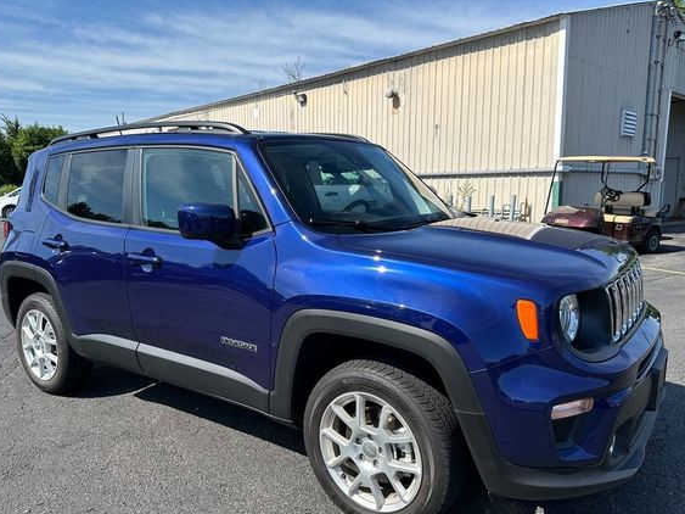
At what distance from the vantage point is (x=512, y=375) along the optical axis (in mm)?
2275

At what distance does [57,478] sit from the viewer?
3.15 meters

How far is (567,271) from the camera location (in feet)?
8.37

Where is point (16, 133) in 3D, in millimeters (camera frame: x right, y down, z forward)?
(-32253, -12208, 58112)

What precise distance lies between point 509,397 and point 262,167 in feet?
5.55

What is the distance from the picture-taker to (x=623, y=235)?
38.5 ft

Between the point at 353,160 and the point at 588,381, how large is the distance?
78.8 inches

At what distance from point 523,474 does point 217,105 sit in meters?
25.8

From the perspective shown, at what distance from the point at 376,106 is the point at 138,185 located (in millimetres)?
15680

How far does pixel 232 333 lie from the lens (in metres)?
3.02

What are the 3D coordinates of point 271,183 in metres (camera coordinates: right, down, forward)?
(-0.37, -0.38, 3.05)

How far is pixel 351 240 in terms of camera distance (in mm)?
2812

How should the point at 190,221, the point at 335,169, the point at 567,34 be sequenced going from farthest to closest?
the point at 567,34
the point at 335,169
the point at 190,221

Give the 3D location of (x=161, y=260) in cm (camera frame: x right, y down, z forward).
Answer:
(-102, 2, 329)

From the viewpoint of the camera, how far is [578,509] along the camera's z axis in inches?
111

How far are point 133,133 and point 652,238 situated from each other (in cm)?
1163

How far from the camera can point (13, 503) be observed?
114 inches

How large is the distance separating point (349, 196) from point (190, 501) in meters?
1.82

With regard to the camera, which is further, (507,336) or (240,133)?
(240,133)

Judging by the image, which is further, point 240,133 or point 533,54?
point 533,54

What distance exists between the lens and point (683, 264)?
10.8 metres

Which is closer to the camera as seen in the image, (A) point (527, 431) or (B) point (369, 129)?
(A) point (527, 431)

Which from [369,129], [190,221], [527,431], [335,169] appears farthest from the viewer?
[369,129]
